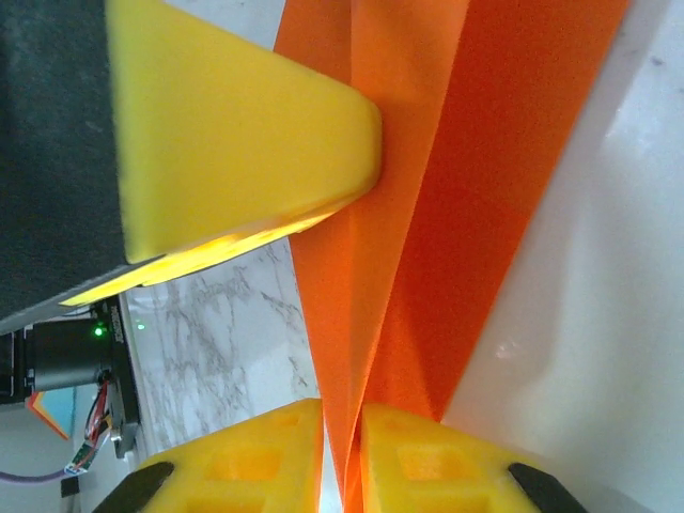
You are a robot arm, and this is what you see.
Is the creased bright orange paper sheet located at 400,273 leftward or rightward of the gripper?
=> right
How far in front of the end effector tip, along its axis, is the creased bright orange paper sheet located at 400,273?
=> ~0.4 inches
